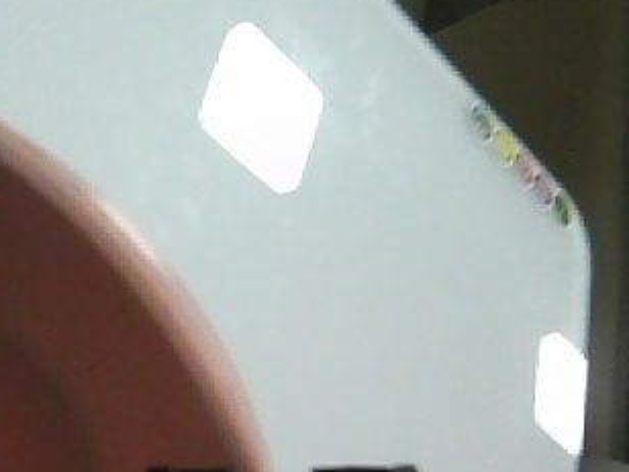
Input: From this vantage point, how far off is the point at (366, 340), in millimeters? A rough figure will do. Answer in a sentence.
Output: Measured from the camera, the point at (366, 340) is 592 millimetres away.
Input: Give the depth of the point at (380, 133) relative to the camera. (in millimeters) A rough figure will do. Answer in a sentence.
Output: The depth of the point at (380, 133) is 670 millimetres.
Input: From the camera, how far is the point at (154, 109), in millimeters? A rough figure will do. Answer in a sentence.
Output: As far as I can tell, the point at (154, 109) is 504 millimetres from the camera.
Input: Please identify which of the point at (150, 195) and the point at (162, 438) is nearest the camera. Answer in a sentence.
Output: Of the two, the point at (150, 195) and the point at (162, 438), the one nearest the camera is the point at (162, 438).
